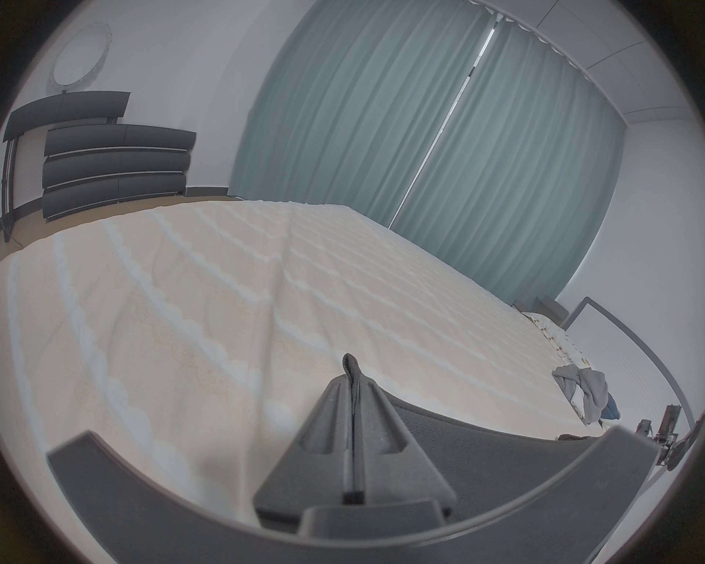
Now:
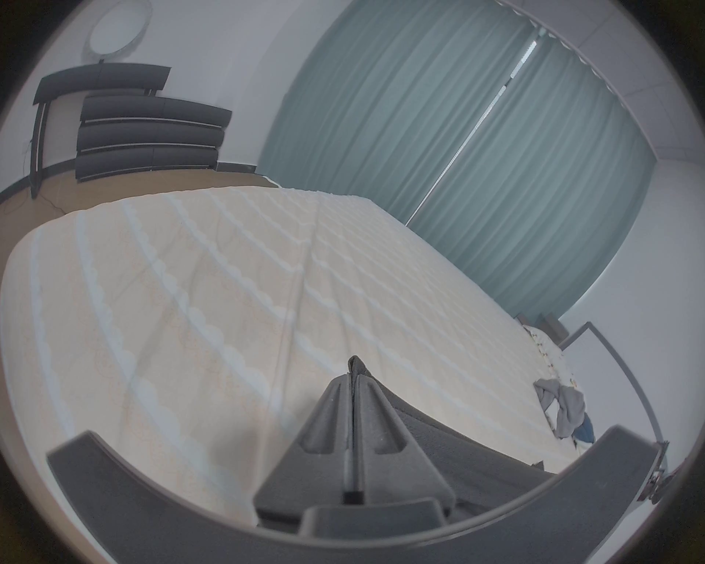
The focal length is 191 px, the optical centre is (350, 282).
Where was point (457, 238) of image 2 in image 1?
[443, 235]
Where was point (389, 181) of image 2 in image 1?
[365, 186]
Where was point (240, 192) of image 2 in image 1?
[195, 207]
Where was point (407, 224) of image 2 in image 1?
[389, 227]
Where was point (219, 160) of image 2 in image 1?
[188, 185]
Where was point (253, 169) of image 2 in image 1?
[225, 190]
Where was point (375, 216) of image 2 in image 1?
[356, 222]
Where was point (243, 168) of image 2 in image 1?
[214, 191]
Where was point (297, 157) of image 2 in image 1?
[268, 173]
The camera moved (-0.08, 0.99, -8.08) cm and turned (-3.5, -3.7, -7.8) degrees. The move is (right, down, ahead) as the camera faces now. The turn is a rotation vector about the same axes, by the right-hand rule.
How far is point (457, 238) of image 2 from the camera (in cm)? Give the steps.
Match in image 1: (443, 235)
Lens distortion: too large to triangulate
Depth by eye ≈ 133.5 cm
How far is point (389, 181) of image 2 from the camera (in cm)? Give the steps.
Match in image 1: (365, 186)
Lens distortion: too large to triangulate
Depth by eye ≈ 137.1 cm
